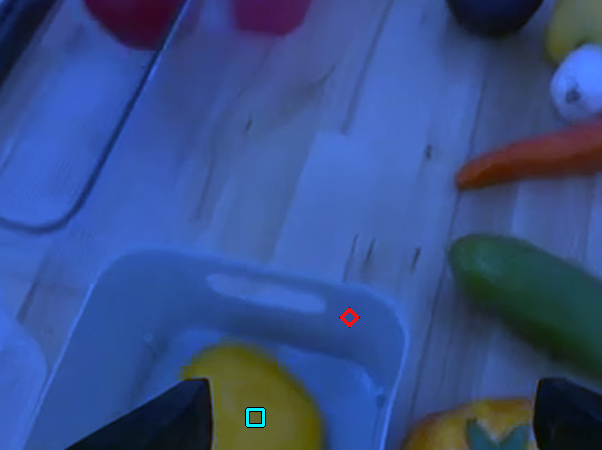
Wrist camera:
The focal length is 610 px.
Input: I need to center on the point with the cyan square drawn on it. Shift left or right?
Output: Left.
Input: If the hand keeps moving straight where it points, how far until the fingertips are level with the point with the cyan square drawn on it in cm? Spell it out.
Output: Thirteen centimetres.
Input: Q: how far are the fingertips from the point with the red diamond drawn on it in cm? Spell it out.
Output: Seventeen centimetres.
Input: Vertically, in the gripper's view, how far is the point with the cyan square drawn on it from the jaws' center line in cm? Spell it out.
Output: Eight centimetres down.
